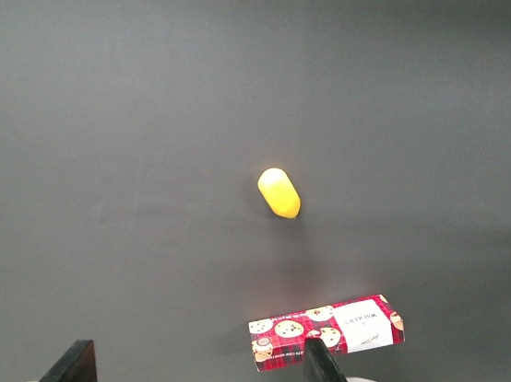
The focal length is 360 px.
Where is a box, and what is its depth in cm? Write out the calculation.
Position in the image: (361, 324)
Endpoints: (252, 346), (399, 316)
Span in the image = sqrt((399 - 252)**2 + (346 - 316)**2) = 150 px
Physical span ~ 25.3 cm
Depth = focal length * physical span / span in the image = 360 * 25.3 / 150 = 60.7 cm
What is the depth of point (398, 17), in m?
0.520
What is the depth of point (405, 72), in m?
0.539
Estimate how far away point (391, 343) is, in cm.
58.7
